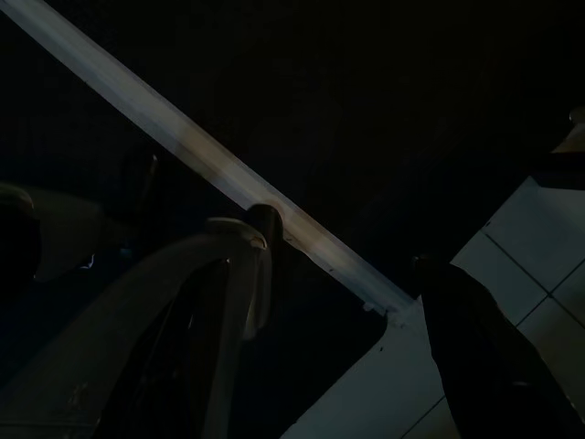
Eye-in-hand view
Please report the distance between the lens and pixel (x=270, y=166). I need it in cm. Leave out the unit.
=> 61.6
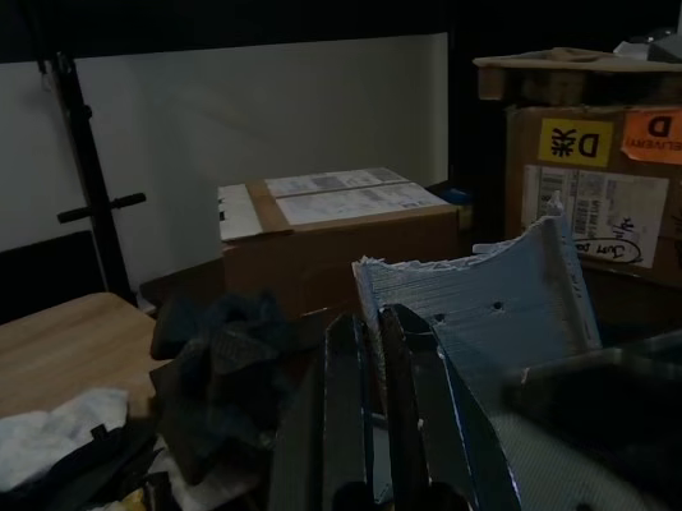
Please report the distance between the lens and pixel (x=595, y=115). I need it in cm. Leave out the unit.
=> 54.9
